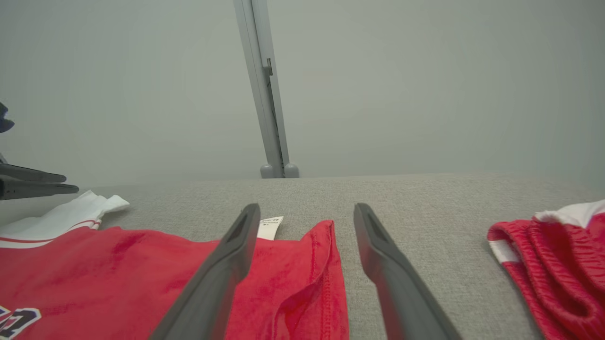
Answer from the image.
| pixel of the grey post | 267,94 |
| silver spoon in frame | NO |
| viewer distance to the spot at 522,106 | 491 millimeters |
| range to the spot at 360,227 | 94 millimeters |
